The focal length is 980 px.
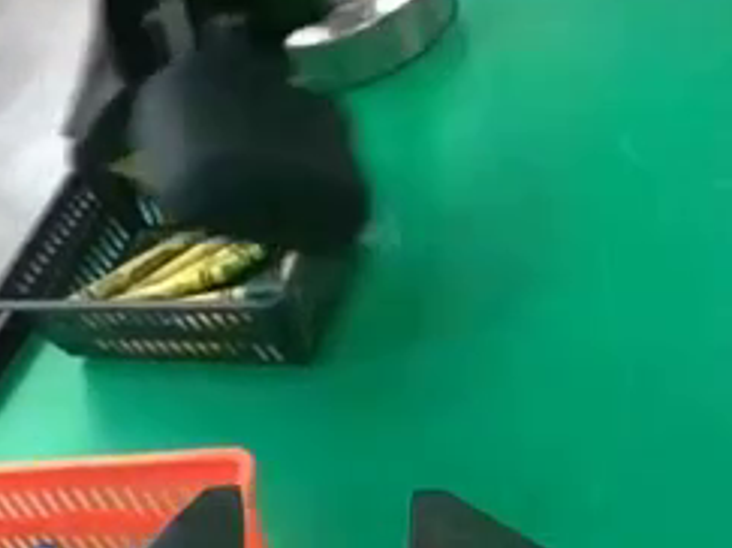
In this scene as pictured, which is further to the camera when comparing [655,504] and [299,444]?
[299,444]

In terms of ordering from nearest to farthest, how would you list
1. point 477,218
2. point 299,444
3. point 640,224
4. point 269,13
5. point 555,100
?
point 269,13, point 299,444, point 640,224, point 477,218, point 555,100

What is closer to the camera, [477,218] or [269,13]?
[269,13]

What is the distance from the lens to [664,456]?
0.336 m

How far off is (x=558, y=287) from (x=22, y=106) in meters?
2.461

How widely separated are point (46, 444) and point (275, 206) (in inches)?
9.56

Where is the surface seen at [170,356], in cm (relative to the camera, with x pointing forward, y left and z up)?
(43.6, 9.0, -3.8)

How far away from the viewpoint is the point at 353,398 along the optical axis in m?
0.394

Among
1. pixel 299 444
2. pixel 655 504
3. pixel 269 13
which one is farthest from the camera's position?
pixel 299 444

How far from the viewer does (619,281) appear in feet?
1.303

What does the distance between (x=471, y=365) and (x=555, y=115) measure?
15.2 centimetres

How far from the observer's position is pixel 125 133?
31.9 centimetres

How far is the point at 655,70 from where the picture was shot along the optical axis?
0.484 metres

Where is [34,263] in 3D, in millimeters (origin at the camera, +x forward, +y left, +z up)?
(457, 160, 5)

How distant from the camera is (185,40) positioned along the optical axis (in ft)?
0.886

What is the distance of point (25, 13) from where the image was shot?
118.94 inches

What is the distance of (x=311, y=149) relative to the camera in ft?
0.798

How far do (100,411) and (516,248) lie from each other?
19.7 cm

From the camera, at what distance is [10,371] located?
471mm

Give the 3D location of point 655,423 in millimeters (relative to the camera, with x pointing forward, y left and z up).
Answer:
(347, -98, -52)

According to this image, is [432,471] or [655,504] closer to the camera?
[655,504]

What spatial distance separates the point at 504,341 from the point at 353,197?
0.160 metres

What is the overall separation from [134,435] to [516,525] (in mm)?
173
